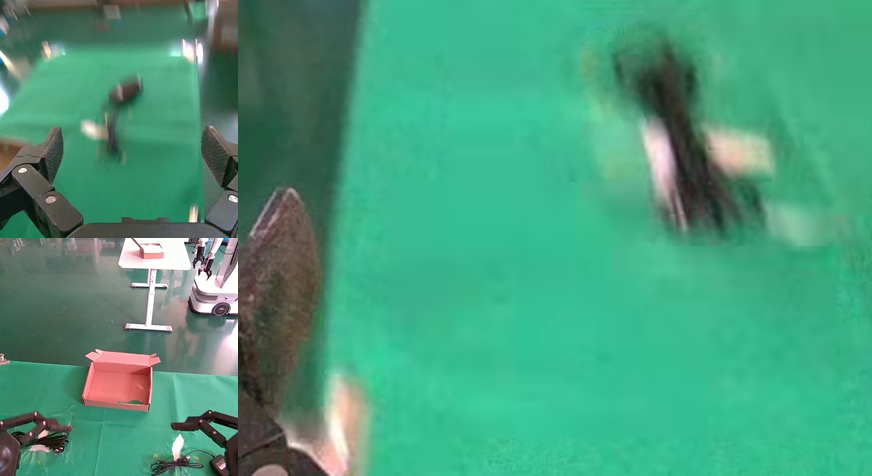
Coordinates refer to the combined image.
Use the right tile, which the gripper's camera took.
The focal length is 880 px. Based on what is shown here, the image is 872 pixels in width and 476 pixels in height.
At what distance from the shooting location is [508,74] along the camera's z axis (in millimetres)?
709

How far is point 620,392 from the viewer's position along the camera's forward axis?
52.2 centimetres

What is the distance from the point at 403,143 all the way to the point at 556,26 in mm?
194

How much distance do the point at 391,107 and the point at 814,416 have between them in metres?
0.38

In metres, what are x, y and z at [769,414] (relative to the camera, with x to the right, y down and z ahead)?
(0.123, 0.101, 0.515)

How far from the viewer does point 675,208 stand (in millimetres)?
618

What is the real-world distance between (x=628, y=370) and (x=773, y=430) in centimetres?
8.8

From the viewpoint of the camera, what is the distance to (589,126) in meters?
0.67

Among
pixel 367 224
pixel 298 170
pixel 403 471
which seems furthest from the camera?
pixel 298 170

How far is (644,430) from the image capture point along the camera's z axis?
50.6cm

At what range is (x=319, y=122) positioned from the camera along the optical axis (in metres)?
1.71

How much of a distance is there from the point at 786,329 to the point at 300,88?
1432mm

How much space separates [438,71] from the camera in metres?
0.71

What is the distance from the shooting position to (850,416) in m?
0.52

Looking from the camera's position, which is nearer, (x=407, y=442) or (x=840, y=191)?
(x=407, y=442)

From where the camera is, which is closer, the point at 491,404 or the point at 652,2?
the point at 491,404

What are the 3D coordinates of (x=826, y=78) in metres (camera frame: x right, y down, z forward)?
(0.225, -0.132, 0.718)
